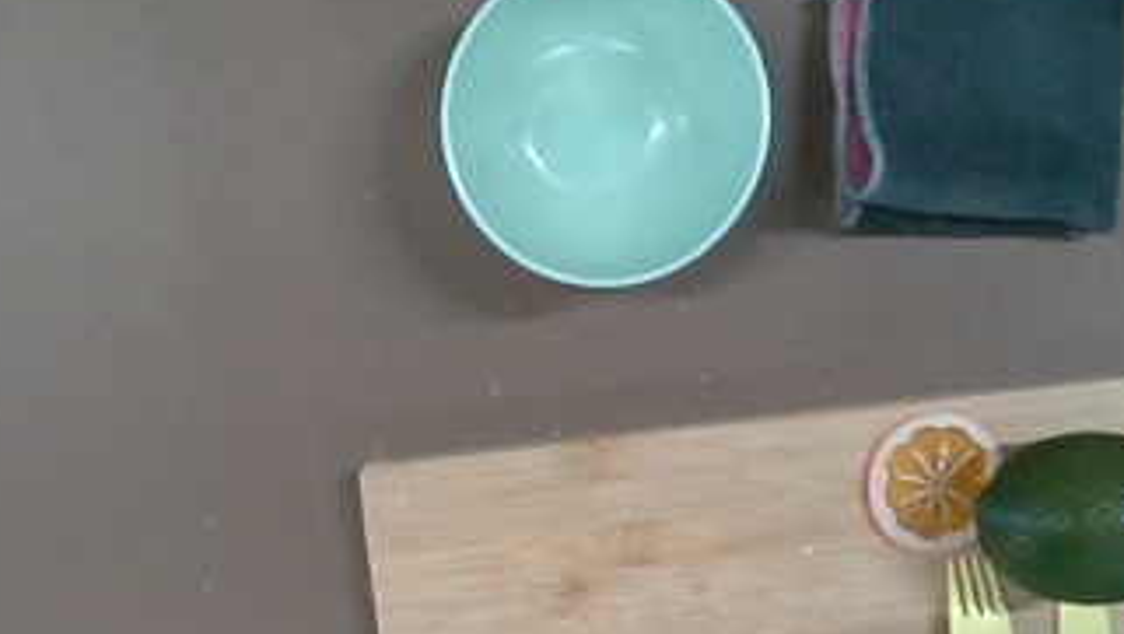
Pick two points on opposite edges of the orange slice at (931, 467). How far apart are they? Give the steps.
Real span ~ 5.7 cm
Endpoints: (906, 548), (948, 415)
Span in pixels = sqrt((948 - 906)**2 + (548 - 415)**2) = 139 px
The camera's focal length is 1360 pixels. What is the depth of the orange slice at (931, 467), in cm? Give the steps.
Depth = focal length * real span / span in pixels = 1360 * 5.7 / 139 = 55.8 cm
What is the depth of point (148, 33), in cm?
53.3
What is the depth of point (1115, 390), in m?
0.550
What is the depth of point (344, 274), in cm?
55.0
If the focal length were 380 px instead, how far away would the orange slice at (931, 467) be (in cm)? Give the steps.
Depth = focal length * real span / span in pixels = 380 * 5.7 / 139 = 15.6 cm
